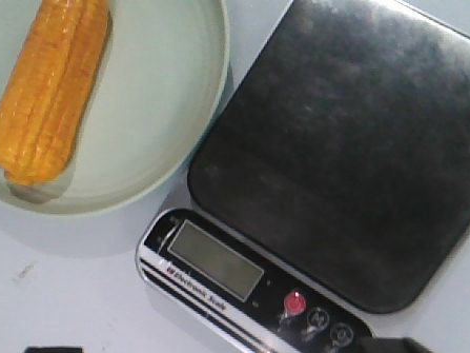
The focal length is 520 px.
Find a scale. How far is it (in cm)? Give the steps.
Location: (368, 137)
Endpoints: (228, 341), (443, 25)
Size in the image = √((443 - 228)² + (341 - 25)²) = 382 px
Physical size ≈ 19.5 cm
Depth = focal length · physical size / size in the image = 520 · 19.5 / 382 = 26.5 cm
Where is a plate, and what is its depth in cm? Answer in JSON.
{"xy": [162, 73], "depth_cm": 32.2}
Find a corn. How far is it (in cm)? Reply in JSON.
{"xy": [43, 102], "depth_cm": 29.6}
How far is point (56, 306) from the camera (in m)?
0.339
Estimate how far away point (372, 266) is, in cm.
26.0
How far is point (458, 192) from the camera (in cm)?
25.2
